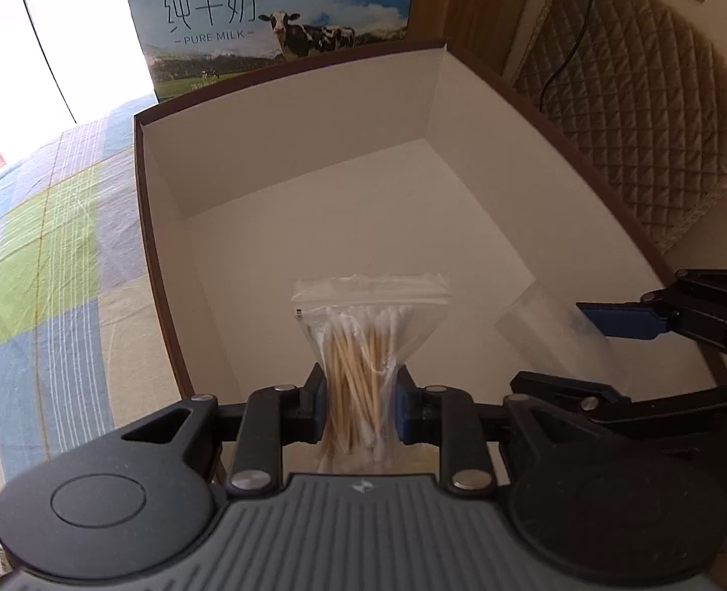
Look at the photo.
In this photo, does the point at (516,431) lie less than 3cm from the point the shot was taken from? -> No
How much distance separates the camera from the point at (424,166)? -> 33.0cm
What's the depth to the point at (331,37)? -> 29.2cm
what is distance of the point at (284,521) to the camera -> 5.1cm
